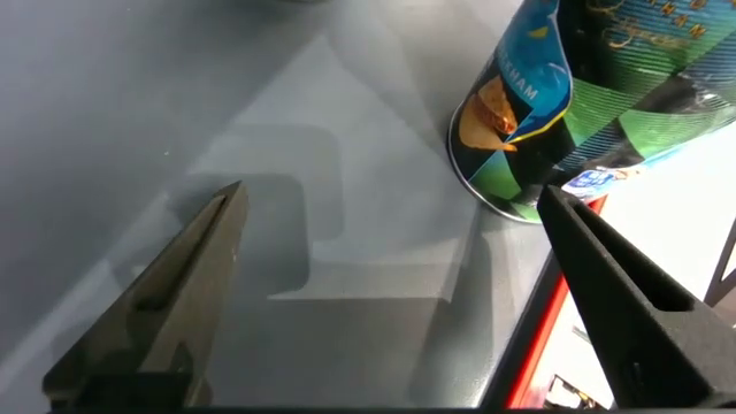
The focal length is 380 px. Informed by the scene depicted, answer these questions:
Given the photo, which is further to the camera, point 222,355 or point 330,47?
point 330,47

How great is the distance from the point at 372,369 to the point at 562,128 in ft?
0.329

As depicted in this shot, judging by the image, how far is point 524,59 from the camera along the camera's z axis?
0.109 metres

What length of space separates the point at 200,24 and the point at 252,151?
72mm

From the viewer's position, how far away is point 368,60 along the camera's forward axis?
17.8 cm

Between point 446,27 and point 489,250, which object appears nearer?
point 489,250

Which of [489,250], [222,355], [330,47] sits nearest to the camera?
[222,355]

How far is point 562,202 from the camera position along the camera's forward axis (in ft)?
0.378

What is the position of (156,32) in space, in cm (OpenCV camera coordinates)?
(-9.7, -8.4, 17.3)

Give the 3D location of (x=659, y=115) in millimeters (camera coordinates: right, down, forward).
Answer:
(73, -25, 93)

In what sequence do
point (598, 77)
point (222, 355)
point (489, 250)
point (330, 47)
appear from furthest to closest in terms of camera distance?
point (330, 47) > point (489, 250) > point (222, 355) > point (598, 77)

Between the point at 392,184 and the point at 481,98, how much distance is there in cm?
4.8

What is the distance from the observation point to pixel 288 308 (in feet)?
0.453

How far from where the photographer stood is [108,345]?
0.071m

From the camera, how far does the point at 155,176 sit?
0.492 ft

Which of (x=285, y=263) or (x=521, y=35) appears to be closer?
(x=521, y=35)

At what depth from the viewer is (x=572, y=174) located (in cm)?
12.2

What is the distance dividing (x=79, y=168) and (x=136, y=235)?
38 mm

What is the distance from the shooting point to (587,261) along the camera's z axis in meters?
0.101

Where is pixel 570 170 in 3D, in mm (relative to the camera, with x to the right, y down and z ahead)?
(66, -14, 120)

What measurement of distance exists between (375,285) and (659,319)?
0.286 feet

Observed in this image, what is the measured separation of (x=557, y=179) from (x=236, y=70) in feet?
0.463

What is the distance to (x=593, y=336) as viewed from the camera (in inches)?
3.86
